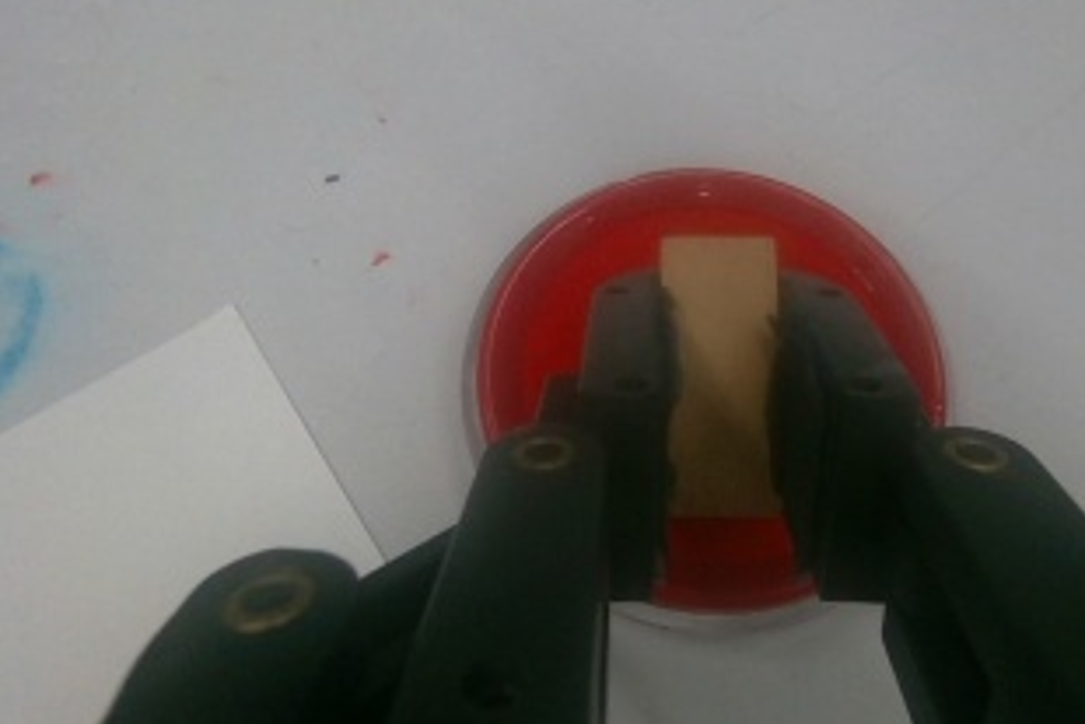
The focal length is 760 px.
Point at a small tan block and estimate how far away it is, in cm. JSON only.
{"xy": [719, 355], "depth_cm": 10.0}
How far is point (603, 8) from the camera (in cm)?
17.6
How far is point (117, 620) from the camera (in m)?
0.12
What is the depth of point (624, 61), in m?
0.17
